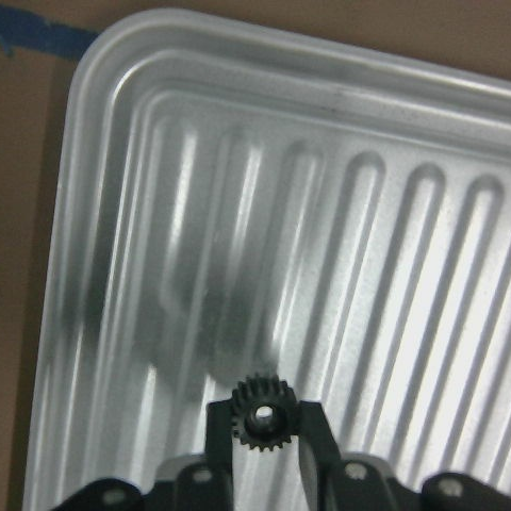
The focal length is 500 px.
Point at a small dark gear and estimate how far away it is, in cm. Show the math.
Location: (264, 401)
Endpoints: (265, 377), (265, 447)
Size in the image = 447 - 377 = 70 px
Real size ≈ 2.1 cm
Depth = focal length × real size / size in the image = 500 × 2.1 / 70 = 15.0 cm
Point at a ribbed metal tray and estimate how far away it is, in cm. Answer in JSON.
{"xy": [330, 215], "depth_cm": 16.1}
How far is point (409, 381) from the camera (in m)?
0.176
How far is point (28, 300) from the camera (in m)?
0.161
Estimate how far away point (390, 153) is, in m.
0.158
